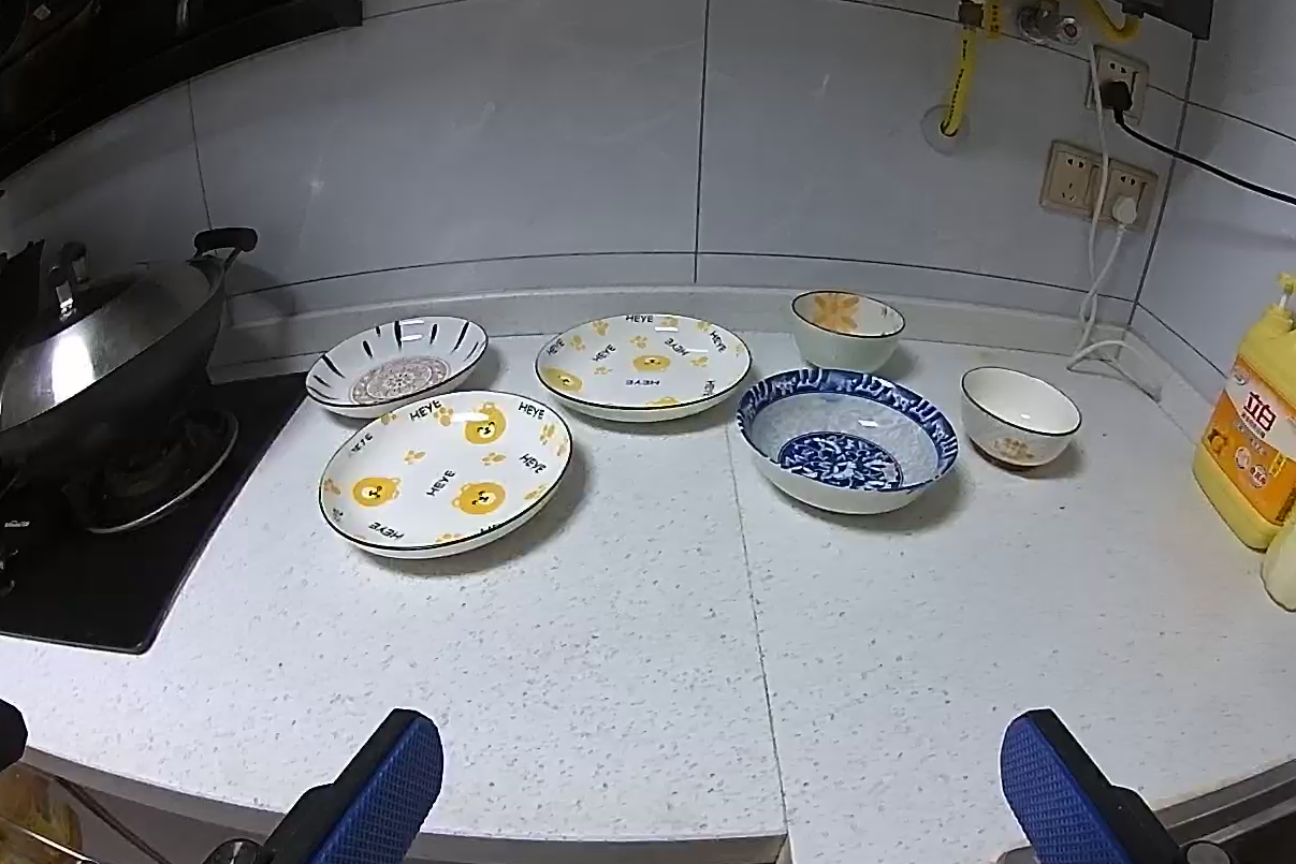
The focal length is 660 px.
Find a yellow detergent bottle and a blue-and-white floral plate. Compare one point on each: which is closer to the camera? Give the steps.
Yellow detergent bottle: pixel (1269, 392), depth ≈ 41.8 cm
Blue-and-white floral plate: pixel (840, 440), depth ≈ 53.1 cm
Depths: 41.8 < 53.1
Closer to the camera: yellow detergent bottle
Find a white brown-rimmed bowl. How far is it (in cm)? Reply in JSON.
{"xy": [1024, 436], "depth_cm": 48.5}
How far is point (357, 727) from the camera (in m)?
0.316
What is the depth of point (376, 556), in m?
0.418
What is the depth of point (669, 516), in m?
0.462
